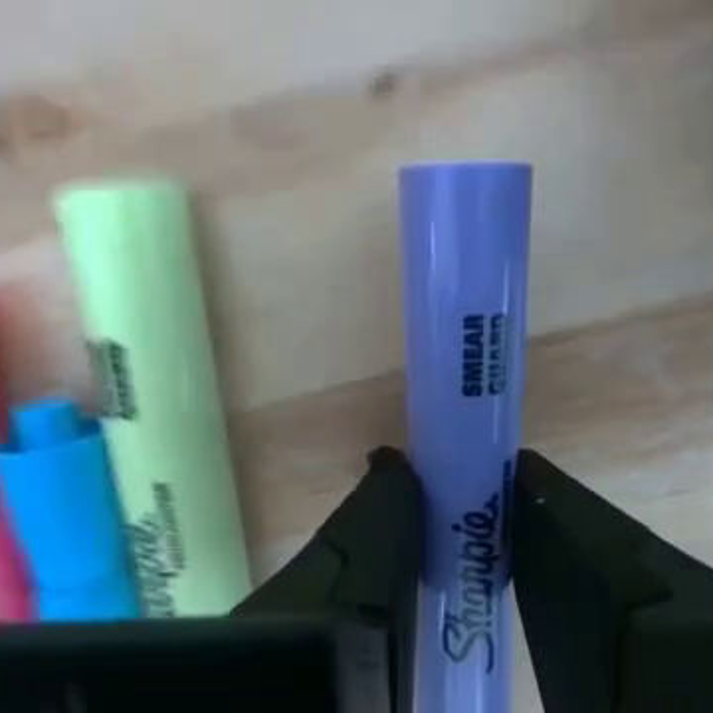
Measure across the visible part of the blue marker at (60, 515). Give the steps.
True size ≈ 1.6 cm
Opposite edges: (11, 527), (117, 502)
Apparent size = √((117 - 11)² + (527 - 502)²) = 109 px
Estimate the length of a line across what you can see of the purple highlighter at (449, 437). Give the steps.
True size ≈ 1.5 cm
Opposite edges: (408, 437), (517, 437)
Apparent size = 517 - 408 = 109 px
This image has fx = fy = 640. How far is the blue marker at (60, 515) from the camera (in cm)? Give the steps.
Depth = focal length · true size / apparent size = 640 · 1.6 / 109 = 9.4 cm
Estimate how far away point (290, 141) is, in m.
0.098
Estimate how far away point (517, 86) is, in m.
0.097
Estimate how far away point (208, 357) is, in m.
0.097
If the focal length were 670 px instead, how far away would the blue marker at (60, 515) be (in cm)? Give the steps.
Depth = focal length · true size / apparent size = 670 · 1.6 / 109 = 9.8 cm
